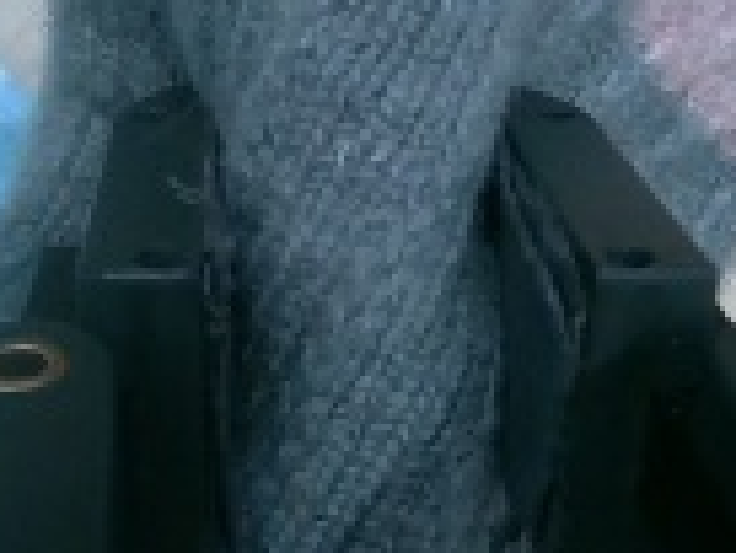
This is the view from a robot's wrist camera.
Compute the depth of the point at (534, 330) in camera coordinates. [mm] Leave out the unit. -> 89
The point at (561, 255) is how far from the camera in mm? Leave out the unit. -> 85
Range to the point at (711, 104) in mm? Leave out the unit. -> 123
